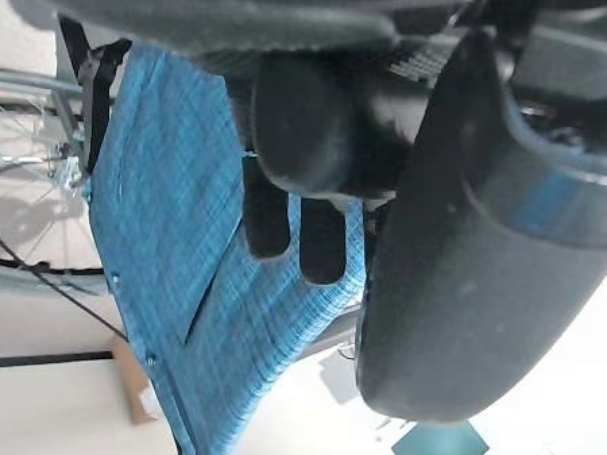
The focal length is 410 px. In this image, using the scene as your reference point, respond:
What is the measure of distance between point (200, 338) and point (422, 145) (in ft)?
1.180

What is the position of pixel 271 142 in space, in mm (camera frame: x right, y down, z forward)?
(-6, -16, 80)

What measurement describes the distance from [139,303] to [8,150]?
25.70 inches

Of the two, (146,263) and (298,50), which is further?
(146,263)

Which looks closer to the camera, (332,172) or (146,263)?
(332,172)

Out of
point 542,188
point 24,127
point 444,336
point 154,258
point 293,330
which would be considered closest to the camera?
point 542,188

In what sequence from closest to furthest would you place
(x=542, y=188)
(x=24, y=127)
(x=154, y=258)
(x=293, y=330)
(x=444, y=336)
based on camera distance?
(x=542, y=188) < (x=444, y=336) < (x=293, y=330) < (x=154, y=258) < (x=24, y=127)

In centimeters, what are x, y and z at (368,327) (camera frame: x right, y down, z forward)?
(1.3, 2.0, 8.0)

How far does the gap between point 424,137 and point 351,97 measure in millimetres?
18

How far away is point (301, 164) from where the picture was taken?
7.7 centimetres

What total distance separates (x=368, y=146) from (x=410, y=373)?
0.043 meters

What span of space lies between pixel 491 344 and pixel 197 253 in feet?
1.130

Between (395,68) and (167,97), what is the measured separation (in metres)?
0.393

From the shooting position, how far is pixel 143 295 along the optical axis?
49.5 centimetres

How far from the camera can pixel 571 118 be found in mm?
49

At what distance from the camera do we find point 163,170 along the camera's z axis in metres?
0.431

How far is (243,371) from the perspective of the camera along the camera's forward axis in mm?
321

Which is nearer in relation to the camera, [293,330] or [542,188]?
[542,188]

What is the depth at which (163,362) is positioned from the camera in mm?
459

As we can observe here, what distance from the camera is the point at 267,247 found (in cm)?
14.7

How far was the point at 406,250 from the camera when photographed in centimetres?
6.5

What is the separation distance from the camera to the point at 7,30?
766mm

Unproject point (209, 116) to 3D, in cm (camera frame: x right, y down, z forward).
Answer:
(-7.7, -9.4, 35.9)
